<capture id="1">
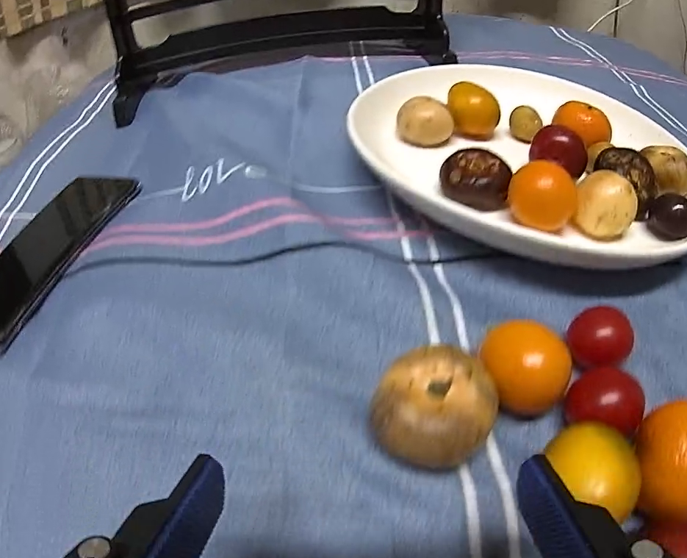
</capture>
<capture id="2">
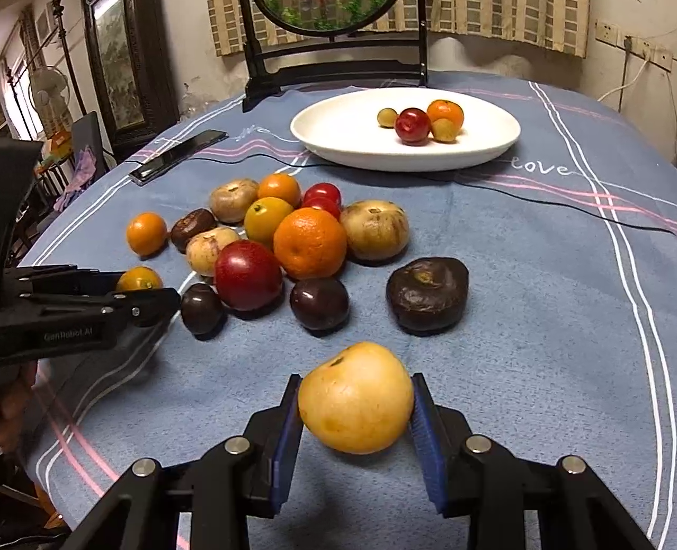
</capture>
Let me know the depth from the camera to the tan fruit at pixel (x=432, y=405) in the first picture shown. Roughly 14.1 centimetres
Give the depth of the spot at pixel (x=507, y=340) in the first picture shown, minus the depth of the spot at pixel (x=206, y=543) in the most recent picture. 11.6 centimetres
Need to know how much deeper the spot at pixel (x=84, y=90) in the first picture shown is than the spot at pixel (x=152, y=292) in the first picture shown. Roughly 26.1 centimetres
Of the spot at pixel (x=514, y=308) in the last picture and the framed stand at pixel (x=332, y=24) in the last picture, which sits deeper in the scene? The framed stand at pixel (x=332, y=24) in the last picture
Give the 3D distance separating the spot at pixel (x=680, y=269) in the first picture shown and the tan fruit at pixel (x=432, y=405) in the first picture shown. Roughly 19.3 centimetres
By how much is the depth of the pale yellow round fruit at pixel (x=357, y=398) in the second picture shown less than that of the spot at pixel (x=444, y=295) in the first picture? 10.9 centimetres
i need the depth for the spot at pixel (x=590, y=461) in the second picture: Roughly 9.5 centimetres
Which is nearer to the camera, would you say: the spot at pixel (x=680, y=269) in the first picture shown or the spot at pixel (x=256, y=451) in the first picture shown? The spot at pixel (x=256, y=451) in the first picture shown
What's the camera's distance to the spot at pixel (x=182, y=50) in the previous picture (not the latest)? Roughly 43.5 centimetres
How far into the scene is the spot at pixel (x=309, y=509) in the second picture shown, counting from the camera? Roughly 10.6 centimetres
